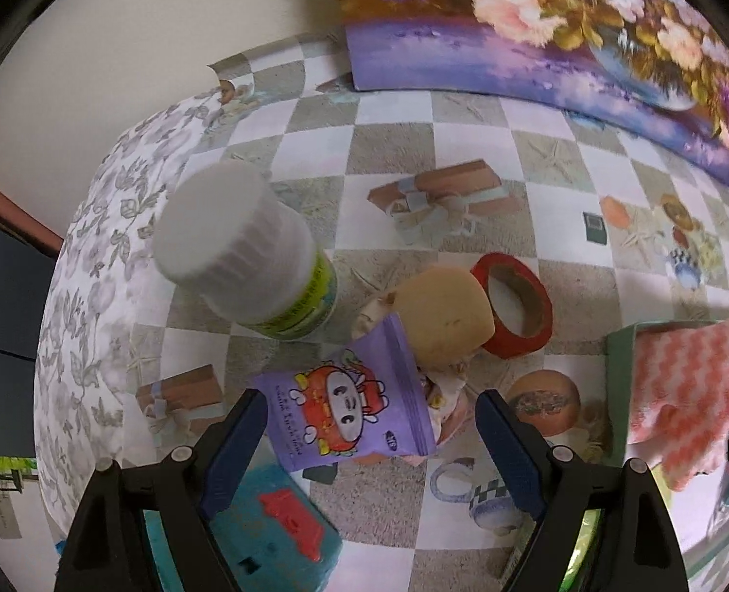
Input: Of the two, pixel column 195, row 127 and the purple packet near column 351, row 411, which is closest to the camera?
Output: Should be the purple packet near column 351, row 411.
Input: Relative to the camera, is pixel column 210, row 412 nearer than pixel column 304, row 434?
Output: No
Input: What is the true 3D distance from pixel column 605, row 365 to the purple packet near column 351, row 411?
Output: Close to 162 mm.
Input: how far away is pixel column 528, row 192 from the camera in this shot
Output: The depth is 185 mm.
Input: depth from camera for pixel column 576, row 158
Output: 188 mm or so.
